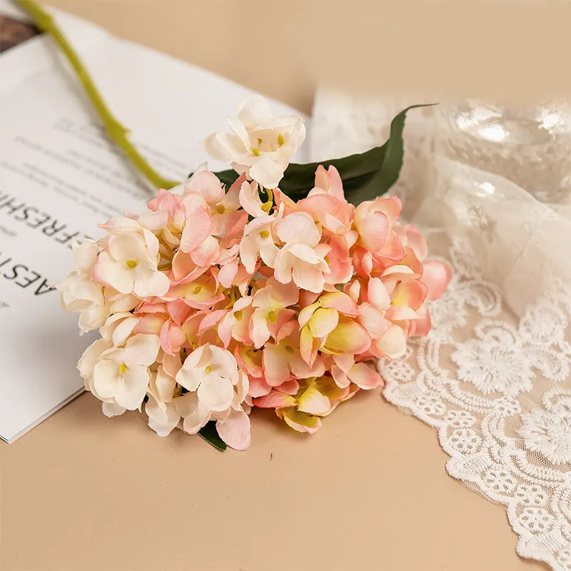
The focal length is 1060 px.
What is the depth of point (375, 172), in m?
0.584
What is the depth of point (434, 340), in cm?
57.9
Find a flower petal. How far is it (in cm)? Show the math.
Location: (297, 229)
Edges: (275, 223), (320, 235)
Span in pixels = sqrt((320 - 275)^2 + (235 - 223)^2) = 47 px
Real span ≈ 2.1 cm
Depth = focal length * real span / span in pixels = 1060 * 2.1 / 47 = 47.4 cm
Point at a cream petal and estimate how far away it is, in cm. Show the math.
Location: (133, 387)
Edges: (125, 407), (140, 365)
Span in pixels = sqrt((140 - 125)^2 + (407 - 365)^2) = 45 px
Real span ≈ 2.0 cm
Depth = focal length * real span / span in pixels = 1060 * 2.0 / 45 = 47.1 cm
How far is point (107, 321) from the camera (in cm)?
47.9
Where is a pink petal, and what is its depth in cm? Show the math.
Location: (195, 230)
Edges: (185, 251), (205, 208)
Span in pixels = sqrt((205 - 185)^2 + (251 - 208)^2) = 47 px
Real span ≈ 2.1 cm
Depth = focal length * real span / span in pixels = 1060 * 2.1 / 47 = 47.4 cm
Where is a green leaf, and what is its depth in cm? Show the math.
Location: (349, 168)
Edges: (225, 183), (435, 103)
Span in pixels = sqrt((435 - 225)^2 + (183 - 103)^2) = 225 px
Real span ≈ 12.3 cm
Depth = focal length * real span / span in pixels = 1060 * 12.3 / 225 = 57.9 cm
